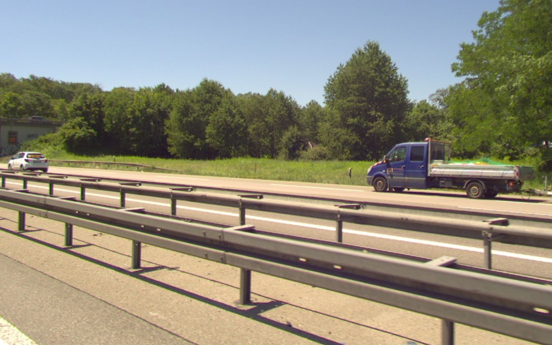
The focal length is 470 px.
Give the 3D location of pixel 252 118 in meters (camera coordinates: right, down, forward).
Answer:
(-3.97, -8.91, 78.80)

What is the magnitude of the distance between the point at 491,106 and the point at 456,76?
316 inches

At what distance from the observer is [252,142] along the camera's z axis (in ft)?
255

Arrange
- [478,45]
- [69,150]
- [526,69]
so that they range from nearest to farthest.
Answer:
[526,69] < [478,45] < [69,150]

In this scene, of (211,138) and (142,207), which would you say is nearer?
(142,207)

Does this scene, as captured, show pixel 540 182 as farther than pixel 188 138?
No

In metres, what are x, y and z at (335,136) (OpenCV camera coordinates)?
(7.45, -4.40, 57.75)

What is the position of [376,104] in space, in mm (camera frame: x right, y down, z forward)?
(11830, -7737, 53727)

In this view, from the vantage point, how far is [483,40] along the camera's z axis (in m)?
31.8

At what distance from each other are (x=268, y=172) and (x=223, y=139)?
34.3 metres

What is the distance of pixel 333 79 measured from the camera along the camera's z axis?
58677 mm

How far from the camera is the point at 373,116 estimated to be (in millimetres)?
52997

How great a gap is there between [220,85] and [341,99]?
92.7 ft

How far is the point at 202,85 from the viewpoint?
76.3 meters

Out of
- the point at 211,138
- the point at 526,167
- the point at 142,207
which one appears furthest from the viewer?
the point at 211,138

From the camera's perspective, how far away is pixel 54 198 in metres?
15.3

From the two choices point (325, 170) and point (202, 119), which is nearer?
point (325, 170)

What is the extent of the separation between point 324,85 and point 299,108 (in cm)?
2048

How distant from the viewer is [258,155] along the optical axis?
79995 mm

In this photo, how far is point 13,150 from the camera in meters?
82.2

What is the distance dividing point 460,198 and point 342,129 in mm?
36469

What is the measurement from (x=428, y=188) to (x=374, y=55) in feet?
125

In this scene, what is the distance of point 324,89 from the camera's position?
59231mm
